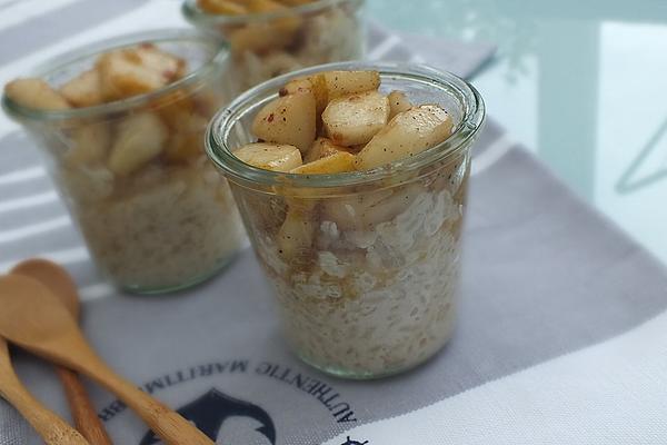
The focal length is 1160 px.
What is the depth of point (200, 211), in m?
0.46
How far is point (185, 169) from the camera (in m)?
0.45
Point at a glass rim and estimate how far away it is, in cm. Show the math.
Pixel: (349, 177)
Endpoints: (207, 148), (485, 110)
Span in the image = √((485 − 207)² + (148 − 110)²) = 281 px
Real span ≈ 9.0 cm
Depth = focal length × real span / span in the image = 1160 × 9.0 / 281 = 37.2 cm
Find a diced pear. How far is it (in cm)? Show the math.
Pixel: (406, 136)
Endpoints: (356, 162), (448, 115)
Span in the image = √((448 − 356)² + (162 − 115)²) = 103 px
Real span ≈ 3.2 cm
Depth = focal length × real span / span in the image = 1160 × 3.2 / 103 = 36.0 cm
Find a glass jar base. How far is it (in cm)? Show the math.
Pixel: (179, 285)
Endpoints: (120, 289), (237, 256)
Span in the image = √((237 − 120)² + (289 − 256)²) = 122 px
Real span ≈ 4.9 cm
Depth = focal length × real span / span in the image = 1160 × 4.9 / 122 = 46.6 cm
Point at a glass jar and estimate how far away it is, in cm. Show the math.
Pixel: (359, 234)
Endpoints: (355, 62), (366, 376)
Span in the image = √((366 − 355)² + (376 − 62)²) = 314 px
Real span ≈ 10.1 cm
Depth = focal length × real span / span in the image = 1160 × 10.1 / 314 = 37.3 cm
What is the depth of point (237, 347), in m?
0.42
